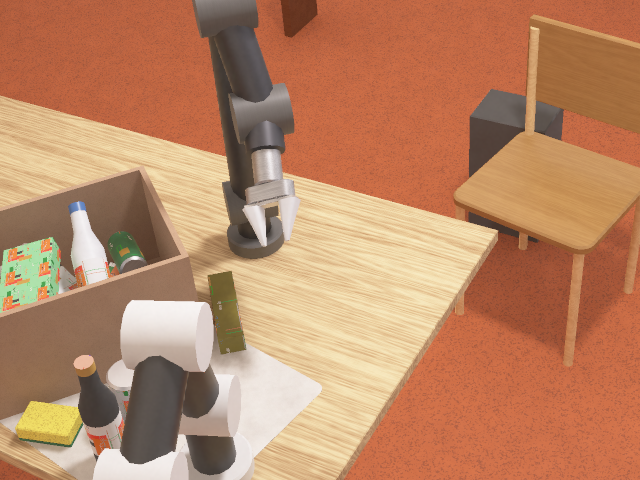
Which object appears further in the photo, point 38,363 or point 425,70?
point 425,70

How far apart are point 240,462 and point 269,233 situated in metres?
0.57

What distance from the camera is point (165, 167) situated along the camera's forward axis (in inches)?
91.98

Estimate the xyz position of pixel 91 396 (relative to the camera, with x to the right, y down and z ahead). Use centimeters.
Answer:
(-34.9, 23.9, 157.6)

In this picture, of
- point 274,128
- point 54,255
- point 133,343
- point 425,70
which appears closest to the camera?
point 133,343

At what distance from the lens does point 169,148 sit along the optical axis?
2394 mm

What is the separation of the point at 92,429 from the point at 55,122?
3.685ft

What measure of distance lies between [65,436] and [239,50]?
69.8 cm

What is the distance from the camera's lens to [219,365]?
1844 millimetres

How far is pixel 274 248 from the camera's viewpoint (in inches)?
81.18

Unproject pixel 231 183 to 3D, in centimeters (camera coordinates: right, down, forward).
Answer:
(-17.0, -10.8, 198.1)

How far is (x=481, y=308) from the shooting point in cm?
324.9

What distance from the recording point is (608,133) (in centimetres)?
392.1

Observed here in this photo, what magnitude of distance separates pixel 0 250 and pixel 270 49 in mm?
2864

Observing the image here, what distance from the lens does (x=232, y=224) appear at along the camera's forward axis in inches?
79.56

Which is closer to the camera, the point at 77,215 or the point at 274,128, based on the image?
the point at 274,128

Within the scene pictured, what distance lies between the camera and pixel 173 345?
133.4 cm
